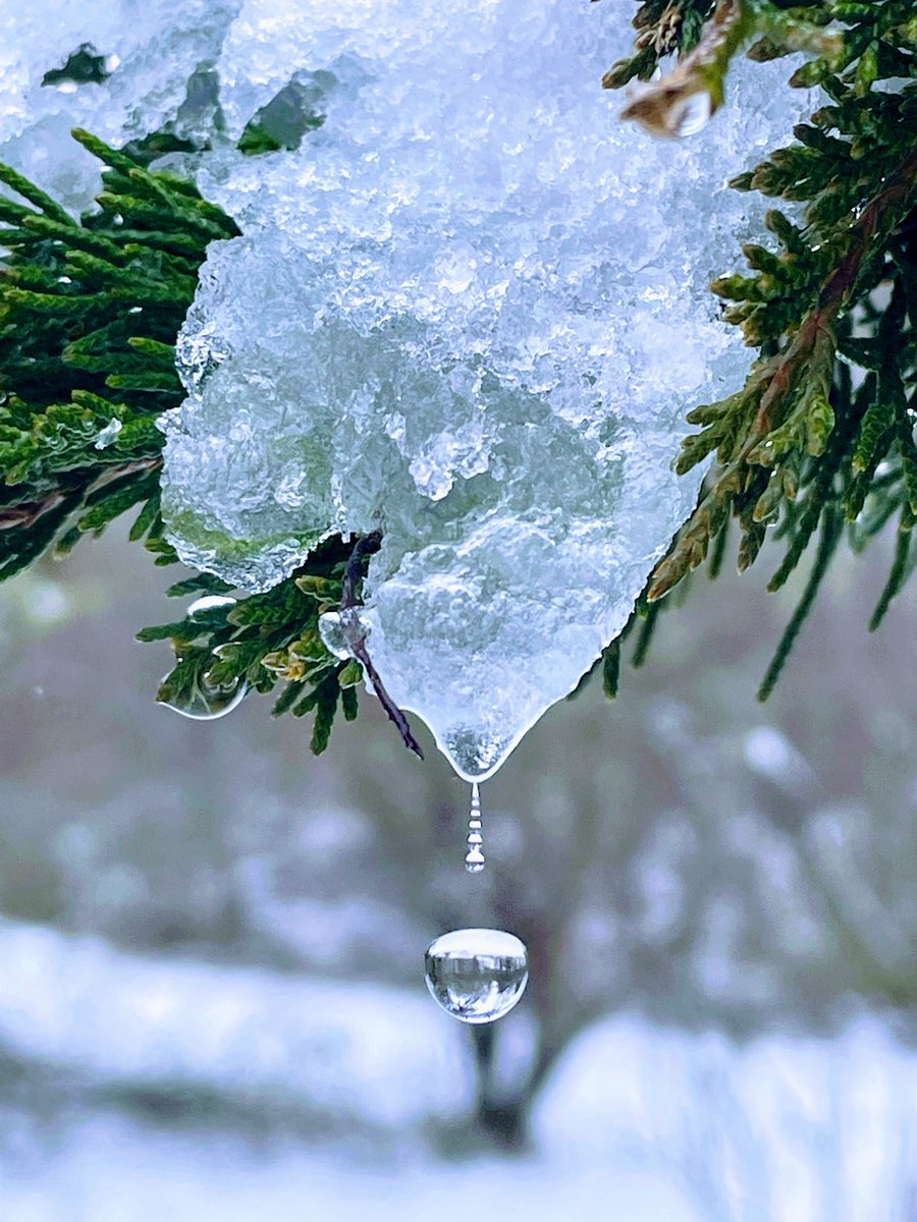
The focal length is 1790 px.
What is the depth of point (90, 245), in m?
0.086
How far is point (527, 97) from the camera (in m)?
0.091
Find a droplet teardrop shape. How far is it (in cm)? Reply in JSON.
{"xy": [477, 973], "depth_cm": 9.2}
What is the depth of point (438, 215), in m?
0.086
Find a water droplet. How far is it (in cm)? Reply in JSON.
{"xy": [203, 689], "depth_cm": 8.6}
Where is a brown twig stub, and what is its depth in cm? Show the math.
Position in the image: (361, 635)
Edges: (356, 543), (420, 758)
Size in the image = sqrt((420 - 356)^2 + (758 - 543)^2) = 224 px
Physical size: about 1.0 cm
Distance from the camera = focal length * physical size / size in the image = 1790 * 1.0 / 224 = 8.0 cm
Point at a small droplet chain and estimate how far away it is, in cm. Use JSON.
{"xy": [475, 835], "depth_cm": 8.9}
